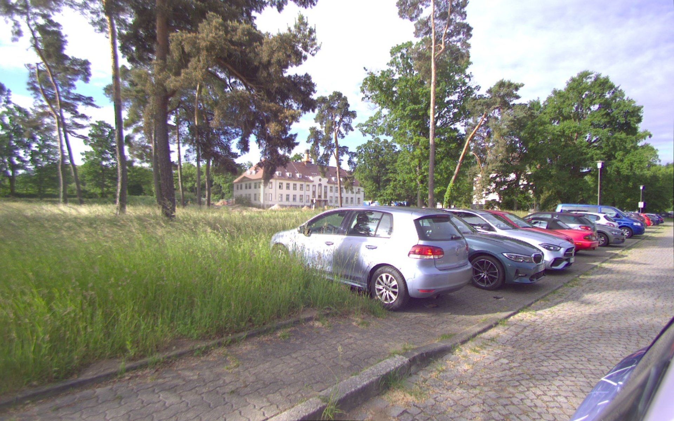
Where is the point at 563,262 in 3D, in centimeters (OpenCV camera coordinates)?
(549, 128, 827)

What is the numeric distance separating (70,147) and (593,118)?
77.9 meters

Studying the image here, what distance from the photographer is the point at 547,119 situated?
57428mm

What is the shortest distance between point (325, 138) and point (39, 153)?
65.9 m

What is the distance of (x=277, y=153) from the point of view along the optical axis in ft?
32.0

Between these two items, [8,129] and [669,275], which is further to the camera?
[8,129]

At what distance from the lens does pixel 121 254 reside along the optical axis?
368 cm

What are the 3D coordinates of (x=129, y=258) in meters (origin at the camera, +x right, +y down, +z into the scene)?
(-2.31, 0.57, 3.96)

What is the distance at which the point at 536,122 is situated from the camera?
57980 millimetres

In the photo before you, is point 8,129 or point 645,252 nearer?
point 645,252

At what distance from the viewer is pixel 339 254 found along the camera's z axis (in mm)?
5557

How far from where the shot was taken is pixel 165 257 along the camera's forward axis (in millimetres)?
4182

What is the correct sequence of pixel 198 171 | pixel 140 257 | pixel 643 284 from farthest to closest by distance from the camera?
pixel 198 171 > pixel 643 284 > pixel 140 257

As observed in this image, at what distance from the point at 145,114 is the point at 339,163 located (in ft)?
191

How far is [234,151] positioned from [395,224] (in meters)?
48.6

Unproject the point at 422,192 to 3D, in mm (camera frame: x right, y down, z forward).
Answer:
(14030, -2123, 54153)

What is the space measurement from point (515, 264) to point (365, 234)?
2967 mm

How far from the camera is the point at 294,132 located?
10.4m

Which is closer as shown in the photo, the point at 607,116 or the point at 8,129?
the point at 607,116

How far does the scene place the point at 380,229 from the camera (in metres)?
5.44

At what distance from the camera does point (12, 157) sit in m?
77.1

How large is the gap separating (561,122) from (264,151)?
72.8m

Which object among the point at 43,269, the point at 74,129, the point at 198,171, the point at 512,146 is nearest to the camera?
the point at 43,269
